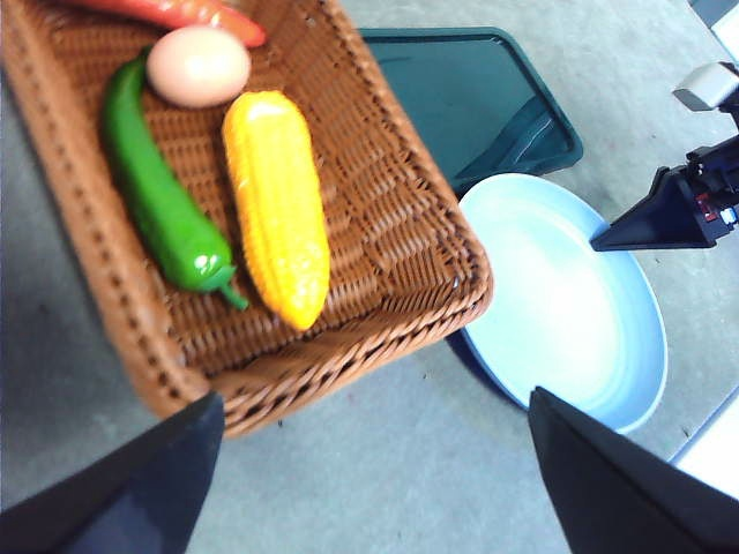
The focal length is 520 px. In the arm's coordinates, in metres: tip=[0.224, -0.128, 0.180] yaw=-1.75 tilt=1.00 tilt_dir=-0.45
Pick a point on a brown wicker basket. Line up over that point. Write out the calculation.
Brown wicker basket: at (411, 279)
Where the gripper would land: (244, 518)
Error right in the picture ~ 0.077 m
Error up in the picture ~ 0.134 m
Picture right, in the arm's axes = (cos(yaw), sin(yaw)) = (cos(-1.75), sin(-1.75)) = (-0.178, -0.984)
Picture up, in the arm's axes = (-sin(yaw), cos(yaw)) = (0.984, -0.178)
Move = error right * picture right + error up * picture up = 0.077 * (-0.178, -0.984) + 0.134 * (0.984, -0.178) = (0.118, -0.100) m
Goal = tip + move = (0.224, -0.128) + (0.118, -0.100) = (0.342, -0.228) m
Distance to move = sqrt(0.118**2 + (-0.100)**2) = 0.155 m
Lined up before the move (within 0.02 m)? 0.155 >= 0.02, so no
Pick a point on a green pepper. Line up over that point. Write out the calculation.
Green pepper: at (191, 251)
Where the gripper would land: (244, 518)
Error right in the picture ~ -0.051 m
Error up in the picture ~ 0.106 m
Picture right, in the arm's axes = (cos(yaw), sin(yaw)) = (cos(-1.75), sin(-1.75)) = (-0.178, -0.984)
Picture up, in the arm's axes = (-sin(yaw), cos(yaw)) = (0.984, -0.178)
Move = error right * picture right + error up * picture up = -0.051 * (-0.178, -0.984) + 0.106 * (0.984, -0.178) = (0.113, 0.031) m
Goal = tip + move = (0.224, -0.128) + (0.113, 0.031) = (0.337, -0.097) m
Distance to move = sqrt(0.113**2 + 0.031**2) = 0.117 m
Lined up before the move (within 0.02 m)? 0.117 >= 0.02, so no
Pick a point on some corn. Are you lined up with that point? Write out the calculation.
Corn: at (266, 127)
Where the gripper would land: (244, 518)
Error right in the picture ~ -0.028 m (measured in the arm's xy plane; from this camera angle, the point appears right of the landing spot)
Error up in the picture ~ 0.180 m
Picture right, in the arm's axes = (cos(yaw), sin(yaw)) = (cos(-1.75), sin(-1.75)) = (-0.178, -0.984)
Picture up, in the arm's axes = (-sin(yaw), cos(yaw)) = (0.984, -0.178)
Move = error right * picture right + error up * picture up = -0.028 * (-0.178, -0.984) + 0.180 * (0.984, -0.178) = (0.182, -0.004) m
Goal = tip + move = (0.224, -0.128) + (0.182, -0.004) = (0.406, -0.132) m
Distance to move = sqrt(0.182**2 + (-0.004)**2) = 0.182 m
Lined up (within 0.02 m)? 0.182 >= 0.02, so no
